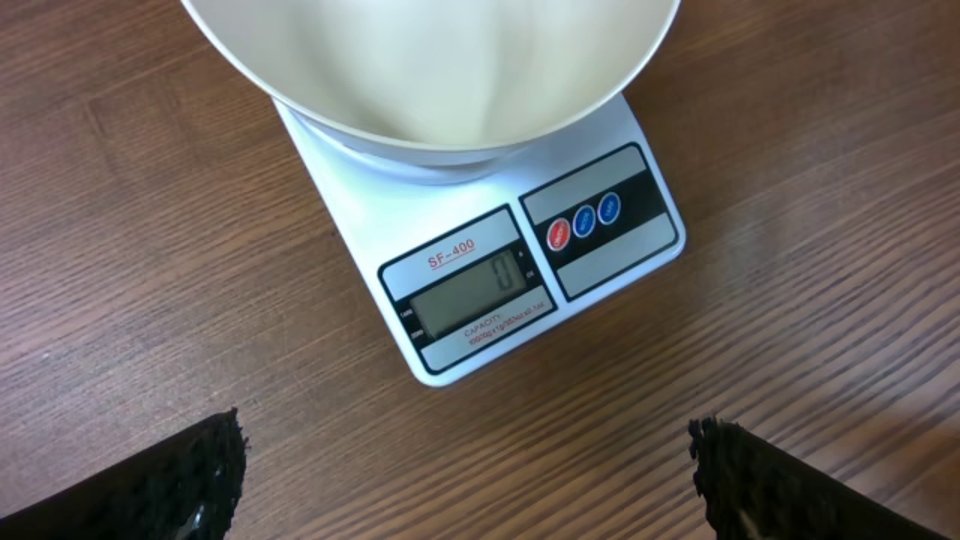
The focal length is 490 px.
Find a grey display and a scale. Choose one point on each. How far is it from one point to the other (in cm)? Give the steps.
Grey display: pixel (452, 302), depth ≈ 22.2 cm
Scale: pixel (491, 254), depth ≈ 22.5 cm
Offset across the image ≈ 2.8 cm
Depth offset = 22.5 − 22.2 = 0.3 cm
Total distance = √(offset across the image² + depth offset²) = √(2.8² + 0.3²) = 2.8 cm
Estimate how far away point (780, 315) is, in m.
0.268
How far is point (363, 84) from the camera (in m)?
0.208
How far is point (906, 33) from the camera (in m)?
0.297
